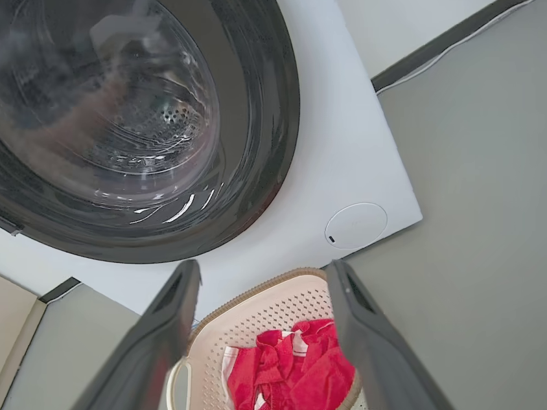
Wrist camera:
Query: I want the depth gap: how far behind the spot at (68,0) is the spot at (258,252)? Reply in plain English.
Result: About 22.6 cm further away.
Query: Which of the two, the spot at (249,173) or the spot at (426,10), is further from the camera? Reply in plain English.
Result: The more distant is the spot at (426,10).
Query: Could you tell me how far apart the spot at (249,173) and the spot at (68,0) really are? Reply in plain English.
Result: Just about 25.4 cm.
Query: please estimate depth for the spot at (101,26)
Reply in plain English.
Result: Roughly 34.7 cm from the viewpoint.
